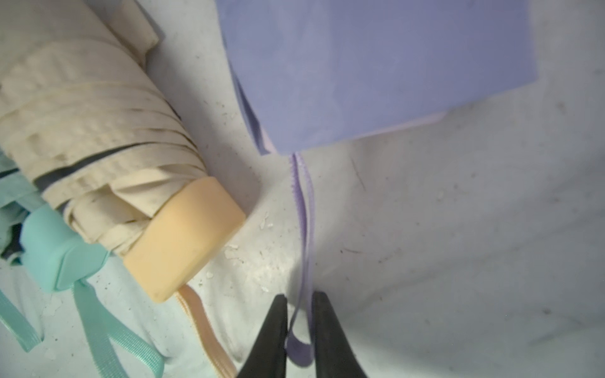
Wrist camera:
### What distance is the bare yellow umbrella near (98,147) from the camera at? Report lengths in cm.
7.5 cm

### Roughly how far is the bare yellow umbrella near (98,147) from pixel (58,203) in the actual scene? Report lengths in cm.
2.7 cm

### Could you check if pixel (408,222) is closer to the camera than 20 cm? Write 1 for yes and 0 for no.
1

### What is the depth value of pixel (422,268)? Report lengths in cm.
8.5 cm

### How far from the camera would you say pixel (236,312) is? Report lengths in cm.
11.4 cm

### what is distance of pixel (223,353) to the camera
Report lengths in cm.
10.6 cm

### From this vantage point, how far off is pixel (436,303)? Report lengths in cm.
8.5 cm

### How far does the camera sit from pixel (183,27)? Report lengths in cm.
9.9 cm

